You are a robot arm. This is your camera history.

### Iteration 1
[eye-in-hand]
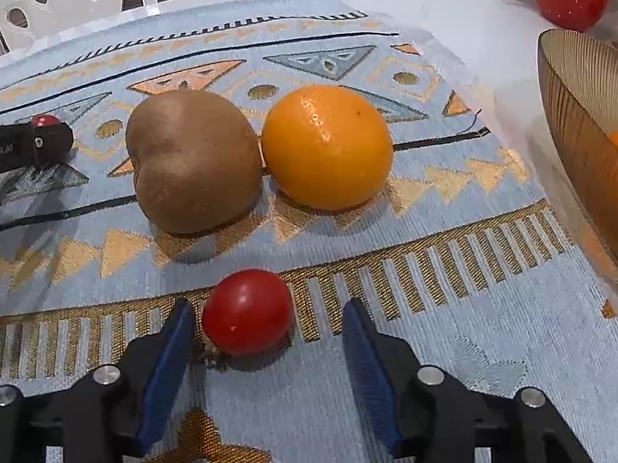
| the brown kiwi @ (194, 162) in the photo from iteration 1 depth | 12.8 cm |

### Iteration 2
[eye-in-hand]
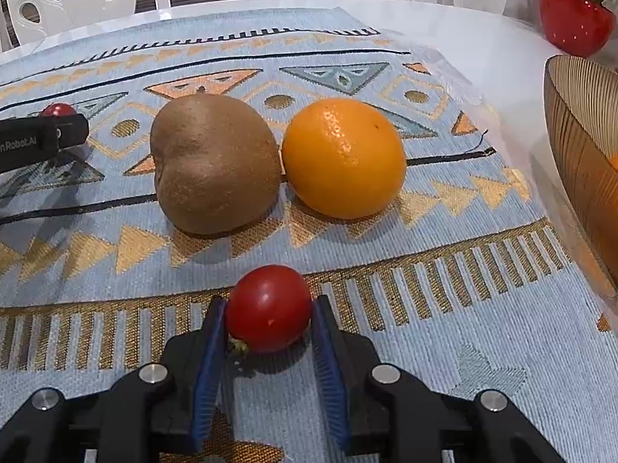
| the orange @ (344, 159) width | 5.2 cm |
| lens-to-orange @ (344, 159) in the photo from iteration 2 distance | 14.0 cm |
